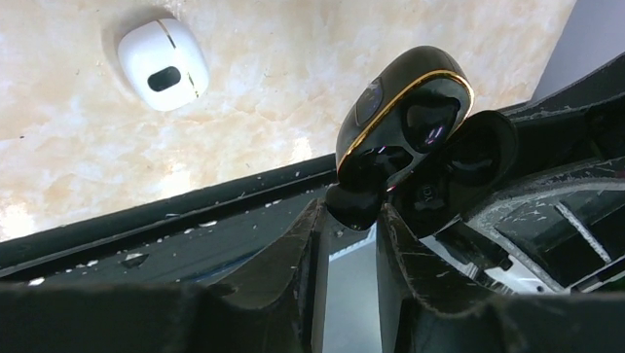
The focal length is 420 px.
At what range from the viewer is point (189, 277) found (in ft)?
1.312

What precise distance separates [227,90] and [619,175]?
251 millimetres

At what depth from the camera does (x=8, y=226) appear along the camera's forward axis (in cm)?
27.7

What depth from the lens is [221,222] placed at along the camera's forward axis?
15.10 inches

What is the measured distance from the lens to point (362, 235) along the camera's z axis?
1.790ft

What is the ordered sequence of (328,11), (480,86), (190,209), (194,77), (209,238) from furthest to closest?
(480,86), (209,238), (190,209), (328,11), (194,77)

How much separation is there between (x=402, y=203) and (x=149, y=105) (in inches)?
7.29

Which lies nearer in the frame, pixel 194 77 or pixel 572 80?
pixel 194 77

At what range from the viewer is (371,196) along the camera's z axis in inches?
5.43

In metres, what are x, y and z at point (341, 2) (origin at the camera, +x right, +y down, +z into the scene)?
(0.023, -0.136, 0.322)

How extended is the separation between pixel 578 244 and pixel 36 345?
18.1 centimetres

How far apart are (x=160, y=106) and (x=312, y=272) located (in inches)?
7.40

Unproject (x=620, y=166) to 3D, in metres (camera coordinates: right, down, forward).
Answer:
(0.103, -0.003, 0.131)

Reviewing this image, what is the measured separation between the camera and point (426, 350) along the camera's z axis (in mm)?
67

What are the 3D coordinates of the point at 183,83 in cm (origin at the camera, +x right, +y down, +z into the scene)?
(-7.8, -5.7, 26.0)

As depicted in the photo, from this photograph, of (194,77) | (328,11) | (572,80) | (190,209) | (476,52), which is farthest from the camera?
(572,80)

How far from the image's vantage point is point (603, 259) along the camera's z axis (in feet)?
0.509

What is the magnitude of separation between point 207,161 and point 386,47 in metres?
0.189

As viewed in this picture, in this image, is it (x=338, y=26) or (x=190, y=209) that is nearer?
(x=338, y=26)

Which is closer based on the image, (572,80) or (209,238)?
(209,238)

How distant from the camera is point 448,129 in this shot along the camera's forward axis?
12.9 cm

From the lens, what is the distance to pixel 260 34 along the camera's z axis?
0.299 meters

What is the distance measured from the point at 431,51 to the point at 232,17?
0.620ft
